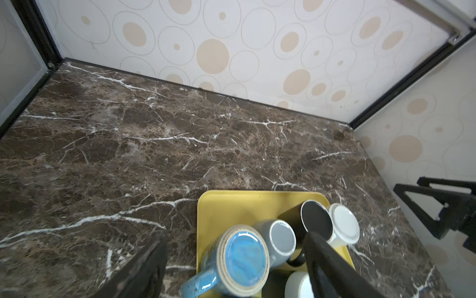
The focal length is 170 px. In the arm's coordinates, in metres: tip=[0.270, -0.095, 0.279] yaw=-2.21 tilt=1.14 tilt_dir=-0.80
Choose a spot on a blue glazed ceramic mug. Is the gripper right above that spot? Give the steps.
Blue glazed ceramic mug: pixel (235, 260)
Where the gripper would land: (185, 272)
Gap right in the image ≈ 0.056 m
Gap up in the image ≈ 0.009 m
Image right, in the arm's axes = (cos(yaw), sin(yaw)) = (cos(-2.21), sin(-2.21)) = (-0.597, -0.803)
Image up, in the arm's axes = (-sin(yaw), cos(yaw)) = (0.803, -0.597)
Move = gap right · image right + gap up · image up = 0.056 · (-0.597, -0.803) + 0.009 · (0.803, -0.597) = (-0.026, -0.050) m
Goal = tip + move = (0.270, -0.095) + (-0.026, -0.050) = (0.244, -0.145) m
Length of the move = √((-0.026)² + (-0.050)²) = 0.056 m
Lined up (within 0.02 m)? 0.056 ≥ 0.02, so no
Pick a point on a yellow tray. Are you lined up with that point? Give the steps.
Yellow tray: pixel (225, 208)
Where the gripper would land: (185, 272)
Gap right in the image ≈ 0.070 m
Gap up in the image ≈ 0.115 m
Image right, in the arm's axes = (cos(yaw), sin(yaw)) = (cos(-2.21), sin(-2.21)) = (-0.597, -0.803)
Image up, in the arm's axes = (-sin(yaw), cos(yaw)) = (0.803, -0.597)
Move = gap right · image right + gap up · image up = 0.070 · (-0.597, -0.803) + 0.115 · (0.803, -0.597) = (0.051, -0.125) m
Goal = tip + move = (0.270, -0.095) + (0.051, -0.125) = (0.321, -0.220) m
Length of the move = √(0.051² + (-0.125)²) = 0.135 m
Lined up (within 0.02 m)? 0.135 ≥ 0.02, so no
